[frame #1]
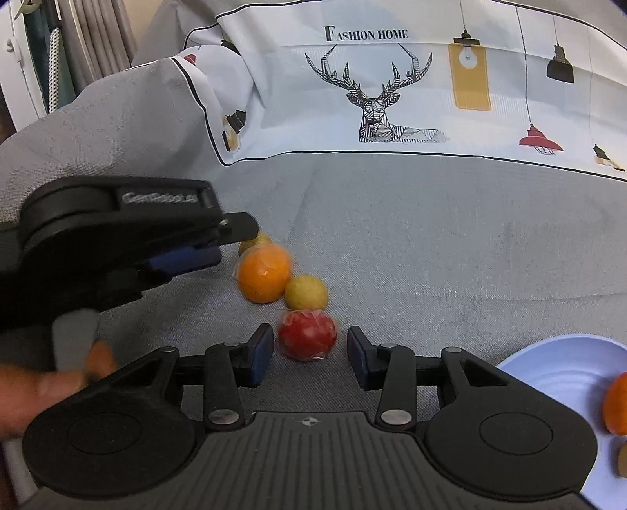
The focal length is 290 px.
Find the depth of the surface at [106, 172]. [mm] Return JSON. {"result_mm": 199}
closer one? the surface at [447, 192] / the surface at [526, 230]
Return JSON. {"result": "surface at [526, 230]"}
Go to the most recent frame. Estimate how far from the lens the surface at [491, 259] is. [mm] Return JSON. {"result_mm": 196}
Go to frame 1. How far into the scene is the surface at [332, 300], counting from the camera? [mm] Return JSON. {"result_mm": 196}
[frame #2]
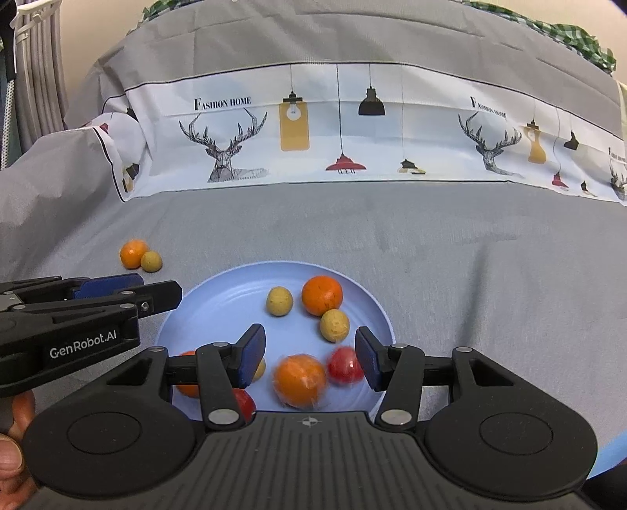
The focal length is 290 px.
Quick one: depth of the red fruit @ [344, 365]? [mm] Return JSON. {"result_mm": 208}
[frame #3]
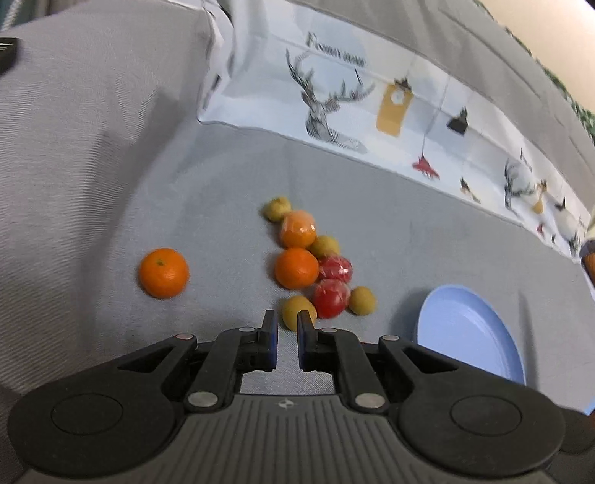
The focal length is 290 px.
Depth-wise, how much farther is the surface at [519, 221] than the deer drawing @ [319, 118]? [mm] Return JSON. {"result_mm": 152}
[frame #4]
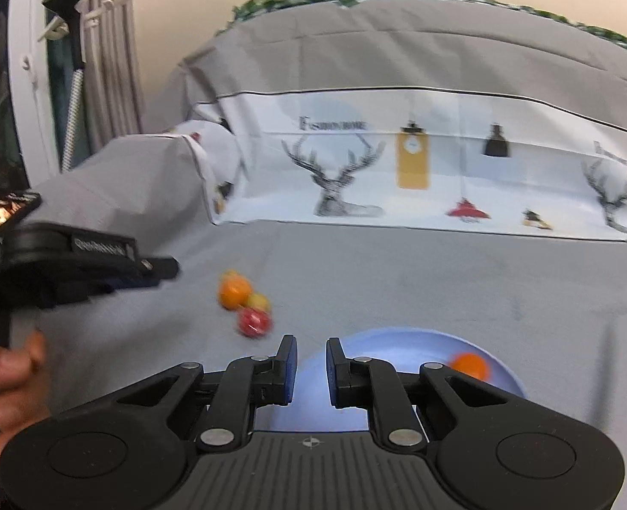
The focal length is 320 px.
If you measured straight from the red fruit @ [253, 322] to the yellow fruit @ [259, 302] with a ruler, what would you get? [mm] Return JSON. {"result_mm": 33}
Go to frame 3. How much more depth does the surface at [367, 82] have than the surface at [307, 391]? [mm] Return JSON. {"result_mm": 304}
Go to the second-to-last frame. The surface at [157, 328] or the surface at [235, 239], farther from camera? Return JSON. {"result": "surface at [235, 239]"}
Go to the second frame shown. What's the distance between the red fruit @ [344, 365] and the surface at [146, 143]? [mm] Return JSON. {"result_mm": 636}
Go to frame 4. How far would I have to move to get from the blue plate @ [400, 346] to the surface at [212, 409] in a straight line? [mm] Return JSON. {"result_mm": 238}
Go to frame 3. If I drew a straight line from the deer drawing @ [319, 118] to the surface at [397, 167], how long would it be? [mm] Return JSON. {"result_mm": 175}
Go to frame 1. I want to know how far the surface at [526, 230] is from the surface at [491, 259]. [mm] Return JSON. {"result_mm": 57}
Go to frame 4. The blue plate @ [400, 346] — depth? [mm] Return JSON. {"result_mm": 276}
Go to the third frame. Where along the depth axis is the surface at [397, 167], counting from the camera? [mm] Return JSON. {"result_mm": 516}
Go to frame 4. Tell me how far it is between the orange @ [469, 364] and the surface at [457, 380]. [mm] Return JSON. {"result_mm": 180}
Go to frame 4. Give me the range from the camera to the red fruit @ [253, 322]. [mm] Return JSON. {"result_mm": 311}
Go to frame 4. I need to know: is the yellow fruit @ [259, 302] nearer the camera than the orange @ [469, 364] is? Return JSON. {"result": false}
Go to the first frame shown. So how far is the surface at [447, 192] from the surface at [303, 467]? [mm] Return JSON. {"result_mm": 276}
